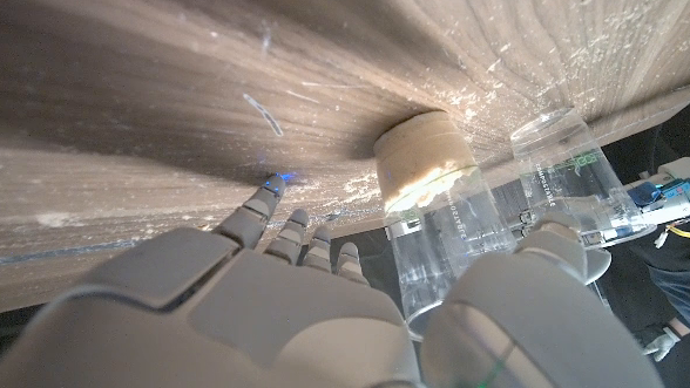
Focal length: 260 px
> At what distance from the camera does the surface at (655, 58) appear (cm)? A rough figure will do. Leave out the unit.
21
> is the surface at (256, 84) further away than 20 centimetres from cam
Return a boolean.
false
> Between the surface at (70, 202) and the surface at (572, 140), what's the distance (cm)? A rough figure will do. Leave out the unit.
40
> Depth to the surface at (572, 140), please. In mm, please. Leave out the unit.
260
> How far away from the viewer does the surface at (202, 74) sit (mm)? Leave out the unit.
94
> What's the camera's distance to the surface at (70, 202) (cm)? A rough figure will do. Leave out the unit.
14
